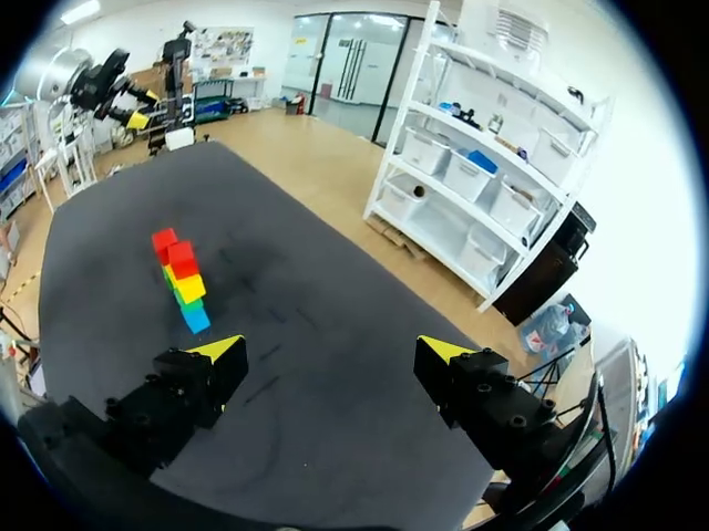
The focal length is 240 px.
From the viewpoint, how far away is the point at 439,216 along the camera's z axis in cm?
173.9

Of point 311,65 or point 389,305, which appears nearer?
point 389,305

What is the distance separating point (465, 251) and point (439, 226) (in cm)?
36.6

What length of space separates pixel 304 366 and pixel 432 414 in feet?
0.648

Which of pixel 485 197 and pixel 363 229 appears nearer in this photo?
pixel 485 197

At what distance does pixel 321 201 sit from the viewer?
1789mm

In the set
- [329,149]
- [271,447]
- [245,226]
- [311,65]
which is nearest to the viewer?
[271,447]

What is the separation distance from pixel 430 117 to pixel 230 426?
1.933 m

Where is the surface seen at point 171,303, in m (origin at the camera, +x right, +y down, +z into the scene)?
(-0.258, 0.070, 0.286)

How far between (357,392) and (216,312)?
22.6 centimetres

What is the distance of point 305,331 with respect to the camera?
0.318 meters

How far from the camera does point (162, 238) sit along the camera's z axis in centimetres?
22.2

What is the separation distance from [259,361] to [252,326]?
5.2cm

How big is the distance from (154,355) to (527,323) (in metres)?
1.928

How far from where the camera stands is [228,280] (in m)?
0.344

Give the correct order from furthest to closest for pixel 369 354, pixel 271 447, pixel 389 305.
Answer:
pixel 389 305 → pixel 369 354 → pixel 271 447

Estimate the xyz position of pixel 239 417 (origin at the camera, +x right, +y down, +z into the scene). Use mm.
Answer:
(-119, 191, 213)

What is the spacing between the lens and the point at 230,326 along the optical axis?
0.293 meters

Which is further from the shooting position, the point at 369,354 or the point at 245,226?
the point at 245,226

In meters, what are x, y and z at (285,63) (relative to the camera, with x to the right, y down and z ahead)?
(-0.943, -3.368, 2.927)

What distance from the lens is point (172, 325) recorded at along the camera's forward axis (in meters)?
0.264

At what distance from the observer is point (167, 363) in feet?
0.203

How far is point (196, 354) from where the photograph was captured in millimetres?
75
